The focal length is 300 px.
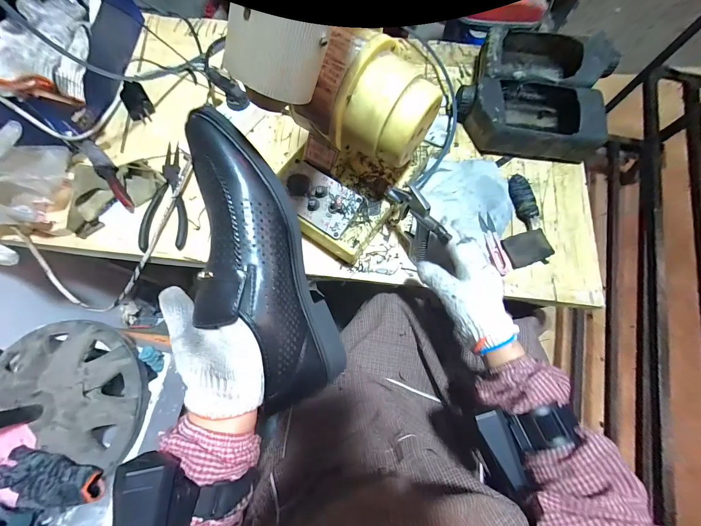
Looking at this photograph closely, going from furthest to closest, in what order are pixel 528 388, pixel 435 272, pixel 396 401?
pixel 396 401 > pixel 435 272 > pixel 528 388

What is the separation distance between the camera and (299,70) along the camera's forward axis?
0.197 m

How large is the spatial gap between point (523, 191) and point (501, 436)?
36.3 cm

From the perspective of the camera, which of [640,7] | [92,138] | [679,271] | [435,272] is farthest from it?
[640,7]

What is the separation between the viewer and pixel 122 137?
1.697ft

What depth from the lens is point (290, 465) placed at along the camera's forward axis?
0.362m

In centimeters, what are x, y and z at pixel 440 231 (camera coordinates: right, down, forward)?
(11.3, -3.9, 37.4)

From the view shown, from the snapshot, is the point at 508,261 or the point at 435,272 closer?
the point at 435,272

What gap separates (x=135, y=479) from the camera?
7.93 inches

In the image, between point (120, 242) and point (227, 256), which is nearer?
point (227, 256)

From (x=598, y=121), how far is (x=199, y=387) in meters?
0.633

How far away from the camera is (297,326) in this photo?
268 millimetres

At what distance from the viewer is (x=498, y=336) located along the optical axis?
322mm

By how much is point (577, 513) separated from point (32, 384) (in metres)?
0.775

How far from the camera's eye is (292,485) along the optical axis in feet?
1.143

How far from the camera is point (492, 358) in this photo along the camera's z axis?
1.063 ft

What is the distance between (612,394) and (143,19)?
146.2cm

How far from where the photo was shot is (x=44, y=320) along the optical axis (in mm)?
611

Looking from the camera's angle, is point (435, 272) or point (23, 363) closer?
point (435, 272)

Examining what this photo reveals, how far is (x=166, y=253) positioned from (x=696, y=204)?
1.188m

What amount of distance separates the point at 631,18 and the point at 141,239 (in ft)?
6.512

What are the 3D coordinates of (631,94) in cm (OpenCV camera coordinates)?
(76.5, -45.7, 80.7)

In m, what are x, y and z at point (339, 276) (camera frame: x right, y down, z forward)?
(-0.017, 0.021, 0.451)
